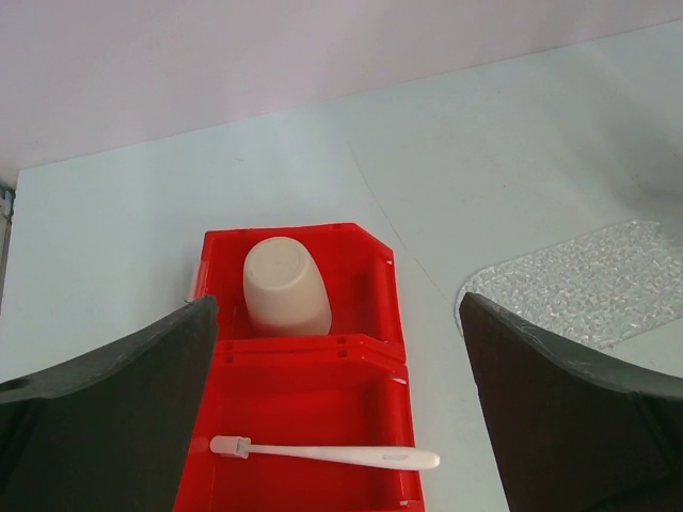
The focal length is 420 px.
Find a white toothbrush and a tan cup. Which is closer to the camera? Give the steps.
White toothbrush: pixel (392, 458), depth ≈ 29.6 cm
Tan cup: pixel (285, 293), depth ≈ 34.8 cm
Compare the depths: 29.6 < 34.8
Answer: white toothbrush
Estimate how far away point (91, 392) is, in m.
0.08
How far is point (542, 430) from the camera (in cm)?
9.0
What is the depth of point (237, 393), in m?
0.37
